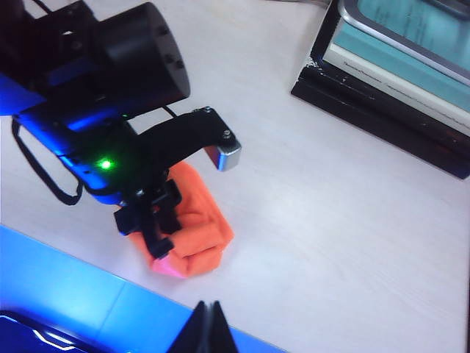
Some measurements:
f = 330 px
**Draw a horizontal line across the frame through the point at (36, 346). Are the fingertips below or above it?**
Above

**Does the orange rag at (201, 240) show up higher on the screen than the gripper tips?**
Yes

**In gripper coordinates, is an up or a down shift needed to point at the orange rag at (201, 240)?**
Down

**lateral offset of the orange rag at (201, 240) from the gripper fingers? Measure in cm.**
Left: 3.1 cm

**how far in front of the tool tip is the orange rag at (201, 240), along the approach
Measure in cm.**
18.0 cm

